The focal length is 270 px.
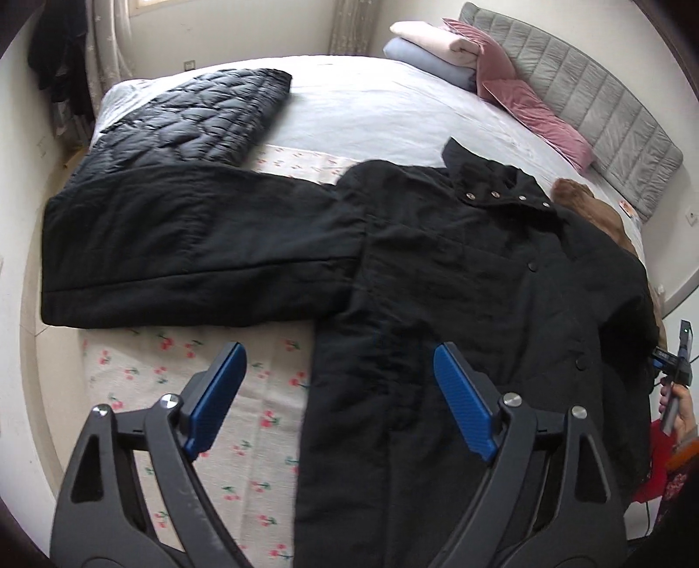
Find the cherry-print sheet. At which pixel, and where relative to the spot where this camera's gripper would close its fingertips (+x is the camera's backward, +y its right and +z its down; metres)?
(244, 420), offset (-0.042, -0.070, 0.074)

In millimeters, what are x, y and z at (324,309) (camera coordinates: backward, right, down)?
(-202, -10, 26)

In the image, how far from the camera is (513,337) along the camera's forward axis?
0.222 m

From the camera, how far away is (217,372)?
0.278ft

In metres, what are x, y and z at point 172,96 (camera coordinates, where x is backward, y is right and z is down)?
(-0.346, -0.310, -0.336)

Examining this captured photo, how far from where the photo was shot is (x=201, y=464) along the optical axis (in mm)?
143

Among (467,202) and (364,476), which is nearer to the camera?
(364,476)

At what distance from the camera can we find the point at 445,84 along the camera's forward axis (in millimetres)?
990

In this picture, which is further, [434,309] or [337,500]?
[434,309]

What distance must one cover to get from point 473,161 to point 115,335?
512 mm

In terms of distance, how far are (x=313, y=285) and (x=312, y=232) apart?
0.181ft

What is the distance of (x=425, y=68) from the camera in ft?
3.548

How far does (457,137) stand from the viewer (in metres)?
0.544

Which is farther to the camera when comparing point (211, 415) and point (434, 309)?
point (434, 309)

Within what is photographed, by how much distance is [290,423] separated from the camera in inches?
7.05

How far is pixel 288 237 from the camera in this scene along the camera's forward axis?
22.3 cm

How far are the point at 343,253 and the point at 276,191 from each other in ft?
0.333

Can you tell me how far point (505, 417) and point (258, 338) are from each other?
0.625 feet
